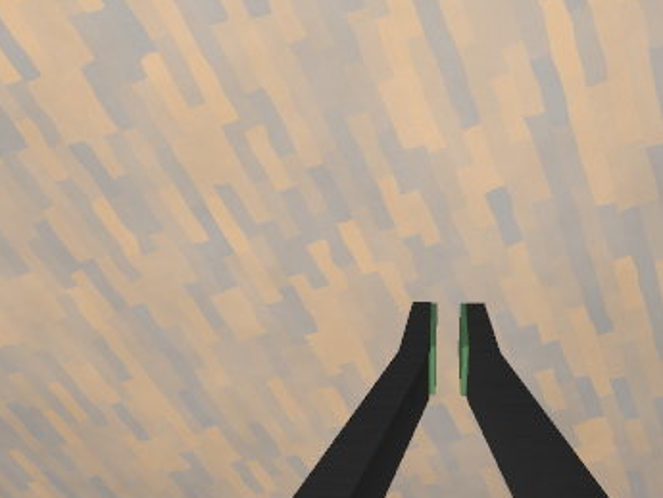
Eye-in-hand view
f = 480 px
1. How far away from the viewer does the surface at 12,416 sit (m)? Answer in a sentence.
The surface at 12,416 sits about 0.341 metres away.
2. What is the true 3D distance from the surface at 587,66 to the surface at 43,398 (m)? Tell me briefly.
Approximately 0.339 metres.
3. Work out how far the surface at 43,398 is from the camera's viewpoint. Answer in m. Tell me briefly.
Somewhere near 0.328 metres.
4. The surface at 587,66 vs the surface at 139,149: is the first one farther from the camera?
No
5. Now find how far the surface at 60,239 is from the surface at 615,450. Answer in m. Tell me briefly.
About 0.306 metres apart.
